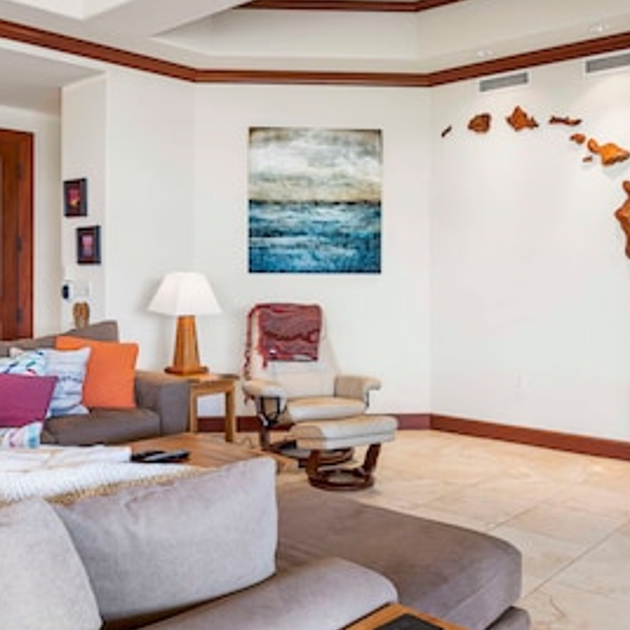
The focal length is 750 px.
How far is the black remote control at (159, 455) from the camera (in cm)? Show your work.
Edge pixels: (130, 456), (189, 456)
Physical size across the line of sight ≈ 20.8 cm
Size in pixels = 189 - 130 = 59 px
Distance from the camera = focal length × physical size / size in pixels = 750 × 20.8 / 59 = 264.4 cm
